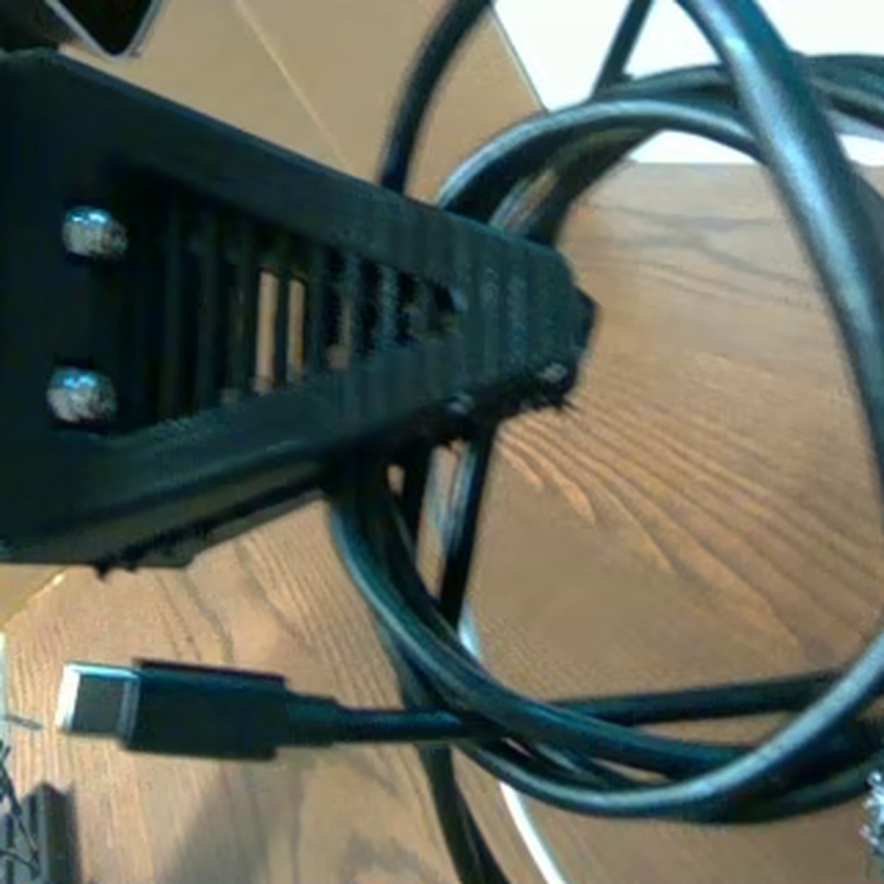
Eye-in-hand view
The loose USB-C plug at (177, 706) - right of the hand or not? No
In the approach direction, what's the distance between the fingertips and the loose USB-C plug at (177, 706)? 0.011 m
